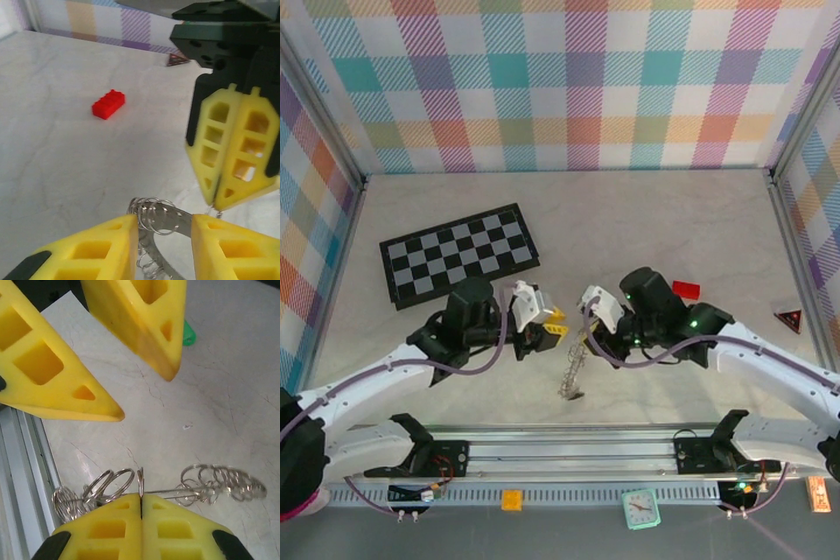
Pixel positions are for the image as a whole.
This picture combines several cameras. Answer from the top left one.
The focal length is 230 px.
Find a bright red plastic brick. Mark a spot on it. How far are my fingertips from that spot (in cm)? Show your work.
Where the fingertips would meet: at (164, 227), depth: about 9.3 cm
Bright red plastic brick: at (108, 104), depth: about 41.2 cm
Forward = object depth - fingertip depth = 41.2 - 9.3 = 31.9 cm
Right of the fingertips: about -9.9 cm
Down from the fingertips: about -10.0 cm
Total distance = sqrt(forward^2 + right^2 + down^2) = sqrt(31.9^2 + (-9.9)^2 + (-10.0)^2) = 34.9 cm
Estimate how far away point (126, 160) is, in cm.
34.9
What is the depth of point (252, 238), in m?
0.07
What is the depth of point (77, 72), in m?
0.53
